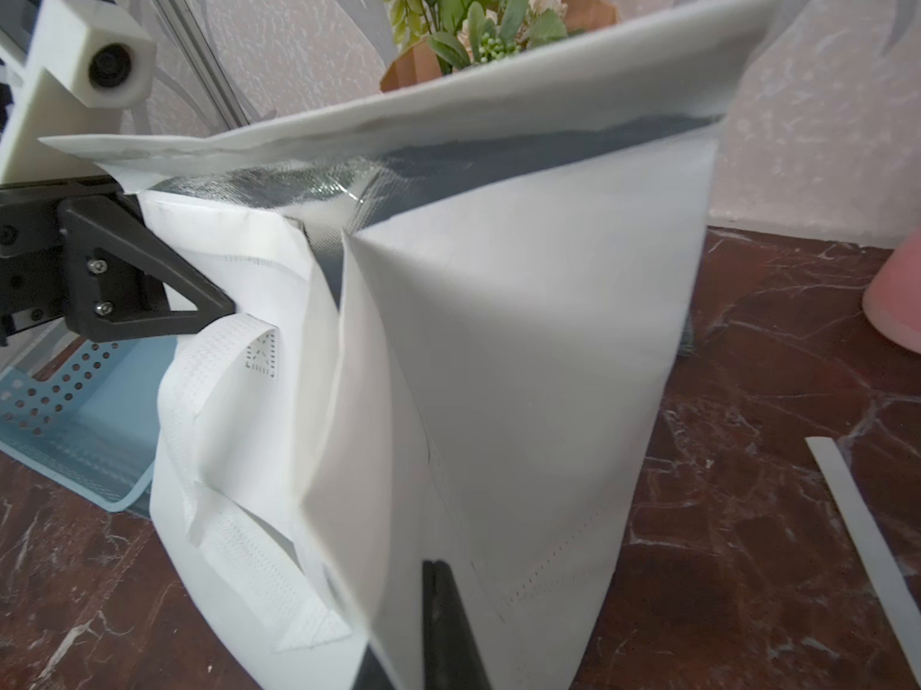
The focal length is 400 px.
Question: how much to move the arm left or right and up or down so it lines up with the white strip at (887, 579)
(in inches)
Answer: 10.2 inches right, then 4.7 inches down

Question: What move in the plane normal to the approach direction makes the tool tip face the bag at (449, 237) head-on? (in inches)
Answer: 0.2 inches right, then 2.7 inches up

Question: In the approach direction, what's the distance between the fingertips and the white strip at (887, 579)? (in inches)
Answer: 3.4 inches

